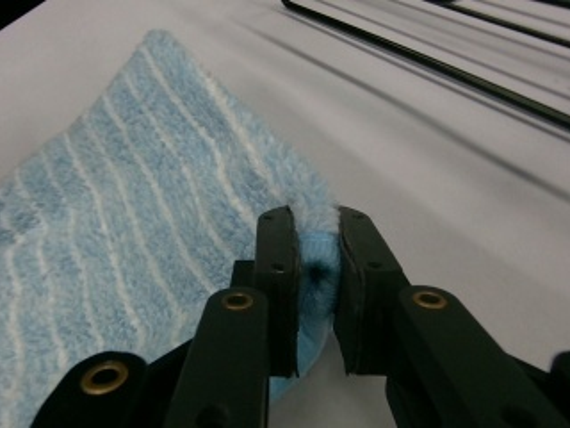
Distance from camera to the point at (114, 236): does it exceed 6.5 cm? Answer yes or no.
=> Yes.
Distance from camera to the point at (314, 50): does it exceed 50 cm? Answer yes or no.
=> No.
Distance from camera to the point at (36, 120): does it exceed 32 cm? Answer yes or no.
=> No.
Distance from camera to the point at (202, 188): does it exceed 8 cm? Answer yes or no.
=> Yes.
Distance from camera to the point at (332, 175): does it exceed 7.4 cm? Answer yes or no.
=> Yes.
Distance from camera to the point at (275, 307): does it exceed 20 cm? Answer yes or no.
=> No.
